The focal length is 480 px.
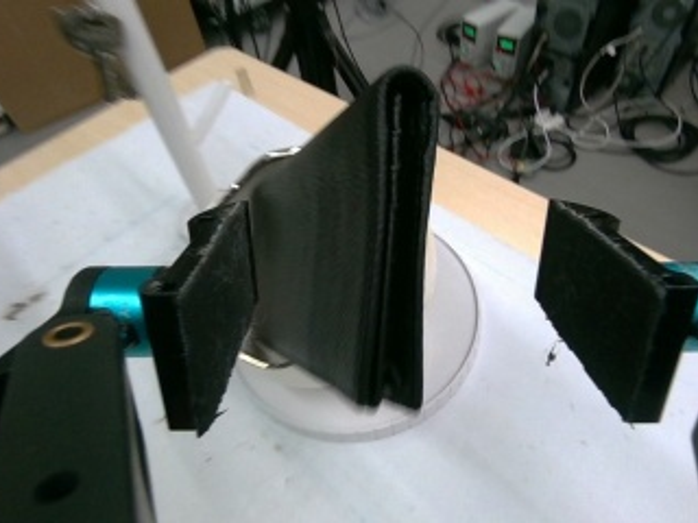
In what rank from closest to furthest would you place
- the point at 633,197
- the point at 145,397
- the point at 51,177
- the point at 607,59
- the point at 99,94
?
the point at 145,397
the point at 51,177
the point at 633,197
the point at 607,59
the point at 99,94

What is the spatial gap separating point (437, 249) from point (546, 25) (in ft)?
4.161

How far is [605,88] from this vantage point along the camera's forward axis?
1.424 meters

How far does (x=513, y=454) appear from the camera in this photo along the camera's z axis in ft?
0.845

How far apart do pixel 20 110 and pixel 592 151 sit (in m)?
1.838

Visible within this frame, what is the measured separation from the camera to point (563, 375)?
281 mm

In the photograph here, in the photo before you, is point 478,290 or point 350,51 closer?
point 478,290

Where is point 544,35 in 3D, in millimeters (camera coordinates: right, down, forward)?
(556, -643, 1328)

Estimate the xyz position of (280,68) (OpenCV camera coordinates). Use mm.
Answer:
(-204, -575, 1413)

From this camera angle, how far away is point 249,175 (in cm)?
28.3

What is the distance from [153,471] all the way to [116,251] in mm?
189

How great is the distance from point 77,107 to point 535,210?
1828mm

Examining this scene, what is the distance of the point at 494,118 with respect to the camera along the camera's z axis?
144.0 centimetres

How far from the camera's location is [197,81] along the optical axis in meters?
0.575

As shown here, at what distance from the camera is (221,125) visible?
481 millimetres

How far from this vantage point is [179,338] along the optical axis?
0.073 m

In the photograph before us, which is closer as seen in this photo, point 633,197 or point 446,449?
point 446,449
